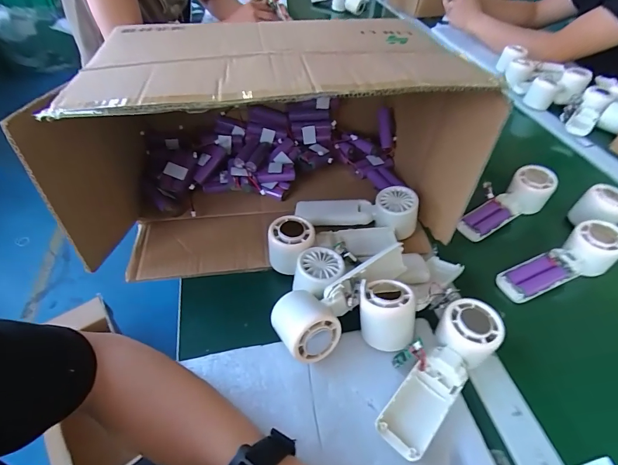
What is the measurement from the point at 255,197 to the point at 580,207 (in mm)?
478

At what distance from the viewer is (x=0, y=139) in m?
1.901

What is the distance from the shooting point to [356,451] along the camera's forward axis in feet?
1.039

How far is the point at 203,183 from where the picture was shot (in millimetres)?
529

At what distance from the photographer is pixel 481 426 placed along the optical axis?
342 mm

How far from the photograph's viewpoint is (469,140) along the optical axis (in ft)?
1.322

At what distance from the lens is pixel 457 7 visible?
1.038 metres

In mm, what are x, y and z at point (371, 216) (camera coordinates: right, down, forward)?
(85, -23, 479)

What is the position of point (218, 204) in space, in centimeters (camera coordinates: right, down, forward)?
(-13.6, -4.2, 52.2)

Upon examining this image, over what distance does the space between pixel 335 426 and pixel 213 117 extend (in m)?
0.452

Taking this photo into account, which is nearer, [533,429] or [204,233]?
[533,429]

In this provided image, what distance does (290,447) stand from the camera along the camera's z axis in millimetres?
274

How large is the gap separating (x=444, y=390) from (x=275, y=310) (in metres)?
0.180

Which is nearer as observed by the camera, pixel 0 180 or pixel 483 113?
pixel 483 113

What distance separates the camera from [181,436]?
0.268 meters

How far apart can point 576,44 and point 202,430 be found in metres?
1.191

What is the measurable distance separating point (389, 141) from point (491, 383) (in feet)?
1.218

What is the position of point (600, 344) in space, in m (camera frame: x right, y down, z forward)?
(0.594, 0.227, 0.742)

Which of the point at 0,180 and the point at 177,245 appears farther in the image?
the point at 0,180

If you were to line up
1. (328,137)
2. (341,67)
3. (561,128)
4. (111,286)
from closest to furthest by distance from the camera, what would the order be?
(341,67) < (328,137) < (561,128) < (111,286)

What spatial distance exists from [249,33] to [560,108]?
0.713 meters

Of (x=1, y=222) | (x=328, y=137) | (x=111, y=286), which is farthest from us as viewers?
(x=1, y=222)

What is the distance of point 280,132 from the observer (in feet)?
1.853
